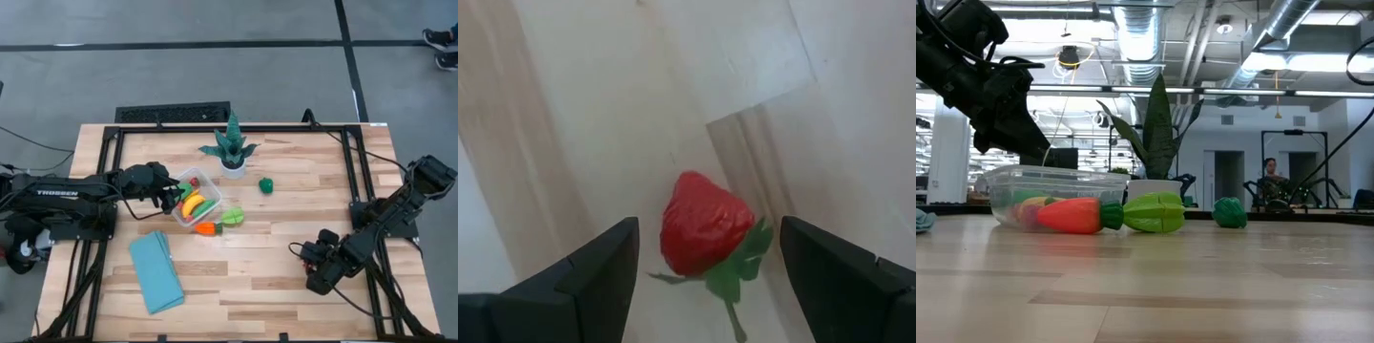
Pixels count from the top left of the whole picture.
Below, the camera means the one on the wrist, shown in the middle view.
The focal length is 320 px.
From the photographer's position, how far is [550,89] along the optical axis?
0.394ft

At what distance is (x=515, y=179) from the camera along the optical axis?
12.2 cm

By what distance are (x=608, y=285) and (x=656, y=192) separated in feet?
0.171

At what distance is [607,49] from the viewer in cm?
11.9

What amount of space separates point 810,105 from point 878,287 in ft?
0.243

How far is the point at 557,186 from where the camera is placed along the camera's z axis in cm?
12.2

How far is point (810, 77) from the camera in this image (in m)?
0.118

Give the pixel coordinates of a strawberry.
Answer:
[702,231]

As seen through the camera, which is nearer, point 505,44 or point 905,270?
point 905,270

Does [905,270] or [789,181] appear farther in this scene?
[789,181]

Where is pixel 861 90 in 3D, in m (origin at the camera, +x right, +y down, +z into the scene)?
(0.063, -0.029, 0.117)

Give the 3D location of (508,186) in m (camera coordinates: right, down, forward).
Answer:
(-0.070, 0.006, 0.122)

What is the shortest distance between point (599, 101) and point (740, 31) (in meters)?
0.058

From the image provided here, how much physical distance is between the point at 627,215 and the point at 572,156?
3.1 centimetres

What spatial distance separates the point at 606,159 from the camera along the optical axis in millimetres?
121

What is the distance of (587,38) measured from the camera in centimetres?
11.9

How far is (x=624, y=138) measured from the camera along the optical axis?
12.0 centimetres
